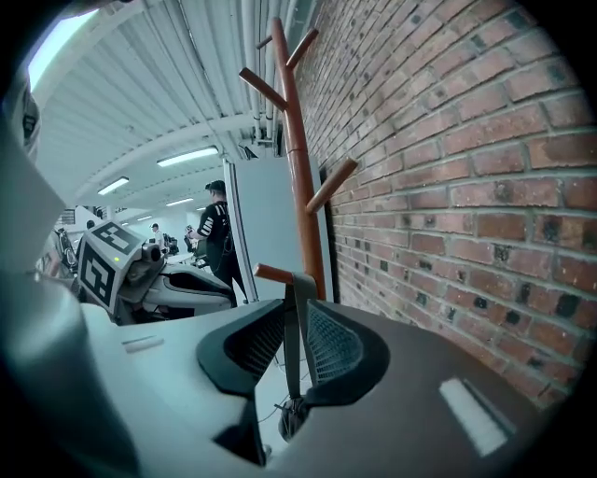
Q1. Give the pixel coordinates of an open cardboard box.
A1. I don't see any open cardboard box in this image.

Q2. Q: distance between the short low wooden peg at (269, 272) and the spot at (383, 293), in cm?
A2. about 55.1 centimetres

